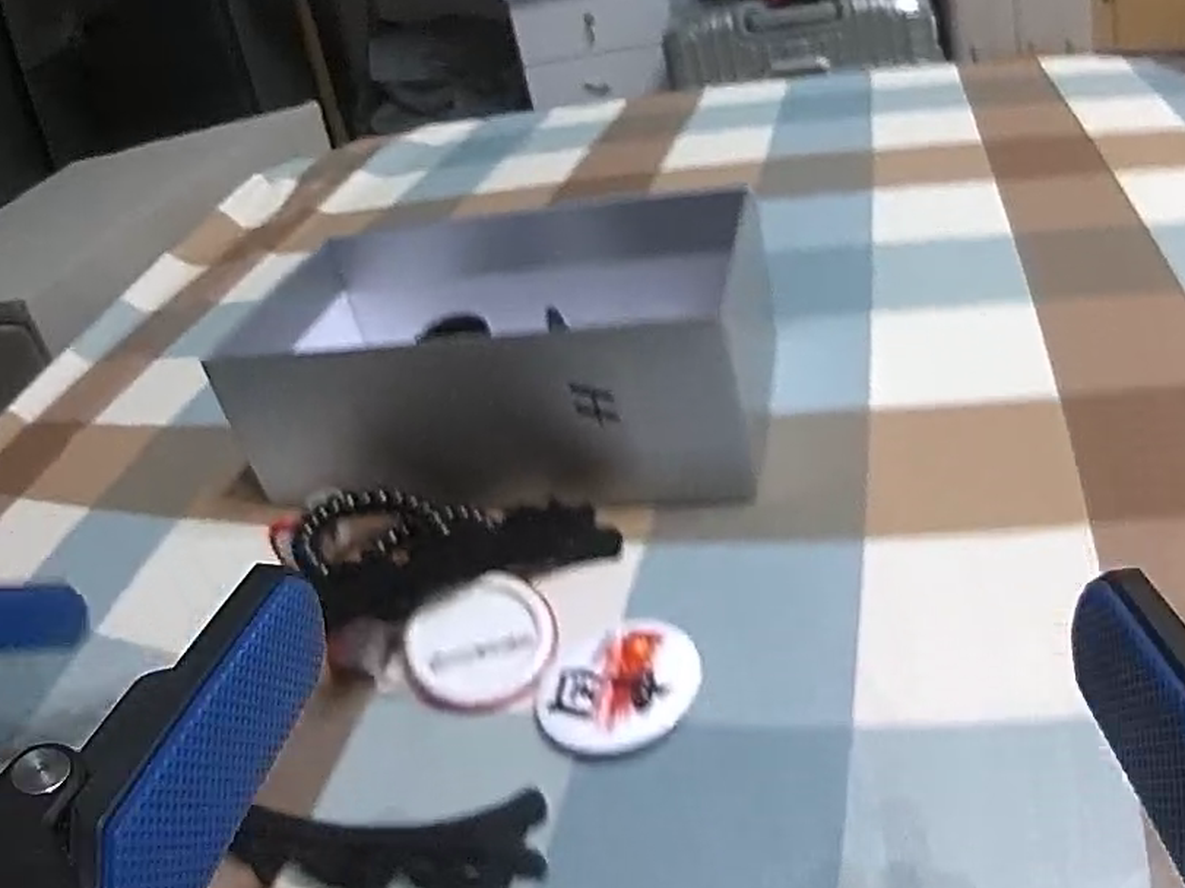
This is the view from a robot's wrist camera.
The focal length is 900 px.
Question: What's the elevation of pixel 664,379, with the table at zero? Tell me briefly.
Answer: Its height is 4.2 cm.

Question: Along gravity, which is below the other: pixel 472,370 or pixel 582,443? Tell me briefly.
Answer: It's pixel 582,443.

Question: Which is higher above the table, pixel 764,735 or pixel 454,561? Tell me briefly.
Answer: It's pixel 454,561.

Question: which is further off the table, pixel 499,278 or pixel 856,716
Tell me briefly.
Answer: Pixel 499,278 is higher.

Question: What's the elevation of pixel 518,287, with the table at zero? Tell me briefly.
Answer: It's 3.2 cm up.

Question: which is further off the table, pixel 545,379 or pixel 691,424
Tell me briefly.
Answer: Pixel 545,379 is higher.

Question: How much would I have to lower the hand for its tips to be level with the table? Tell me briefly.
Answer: I'd estimate 8.2 cm.

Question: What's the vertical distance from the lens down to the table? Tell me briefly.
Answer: The camera is at 17.5 cm.

